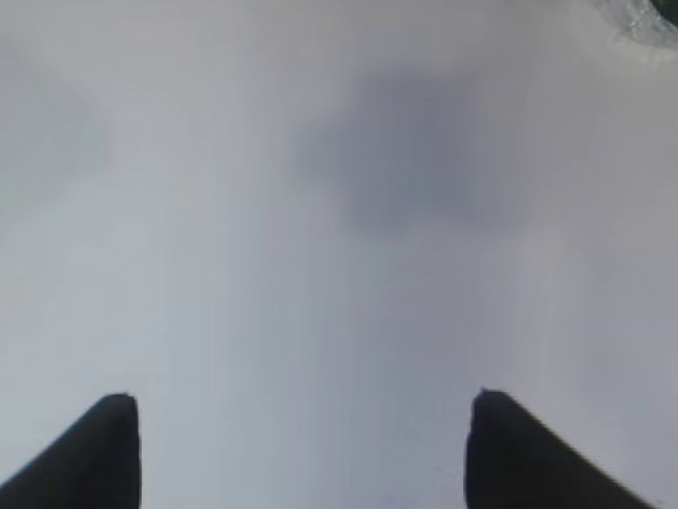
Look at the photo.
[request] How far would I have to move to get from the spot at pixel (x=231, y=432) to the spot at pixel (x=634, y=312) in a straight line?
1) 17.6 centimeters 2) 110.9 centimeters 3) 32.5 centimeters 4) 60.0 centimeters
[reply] 1)
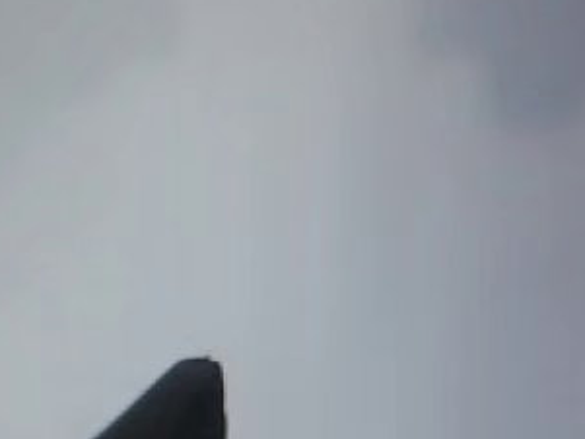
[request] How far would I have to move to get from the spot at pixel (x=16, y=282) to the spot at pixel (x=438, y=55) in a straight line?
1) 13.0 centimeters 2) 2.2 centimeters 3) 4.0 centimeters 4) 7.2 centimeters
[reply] 1)
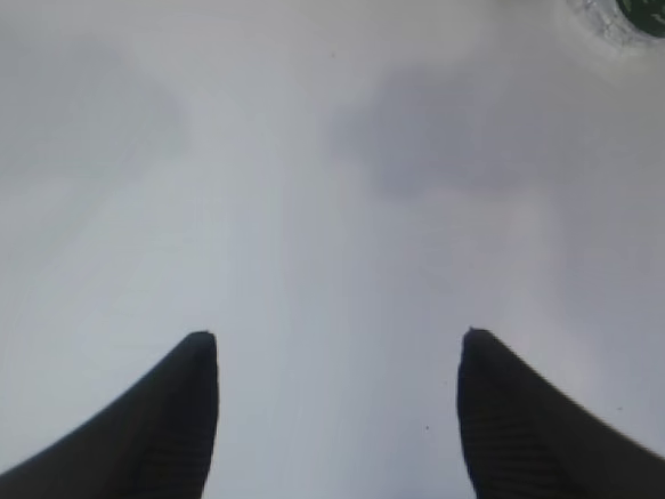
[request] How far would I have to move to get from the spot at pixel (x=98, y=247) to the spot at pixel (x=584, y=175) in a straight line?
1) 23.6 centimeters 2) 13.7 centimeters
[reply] 1)
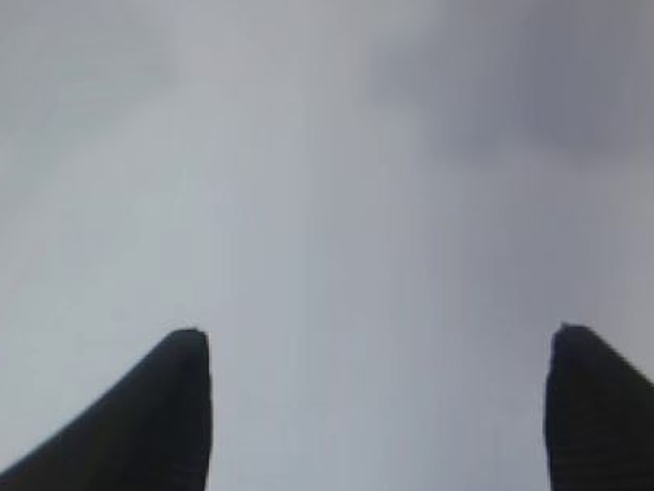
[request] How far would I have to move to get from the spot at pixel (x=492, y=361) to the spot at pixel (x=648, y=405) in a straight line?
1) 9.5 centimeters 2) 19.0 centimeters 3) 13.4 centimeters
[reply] 2)
